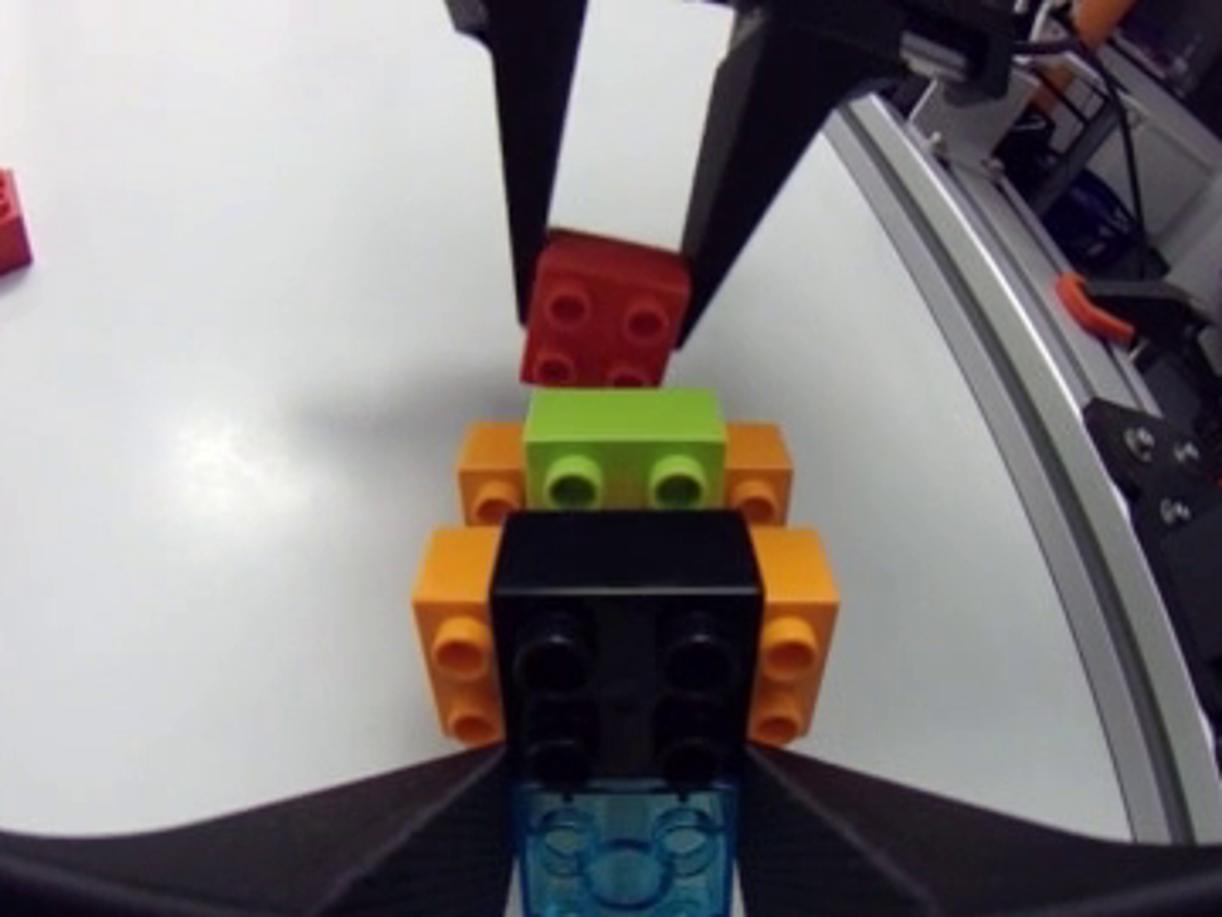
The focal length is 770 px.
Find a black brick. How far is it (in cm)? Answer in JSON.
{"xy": [626, 646], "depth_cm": 9.9}
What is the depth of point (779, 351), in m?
0.25
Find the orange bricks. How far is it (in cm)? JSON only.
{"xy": [459, 630], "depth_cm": 10.4}
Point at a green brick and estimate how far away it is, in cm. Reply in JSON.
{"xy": [626, 433], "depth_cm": 12.2}
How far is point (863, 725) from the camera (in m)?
0.18
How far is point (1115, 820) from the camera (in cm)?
19.8
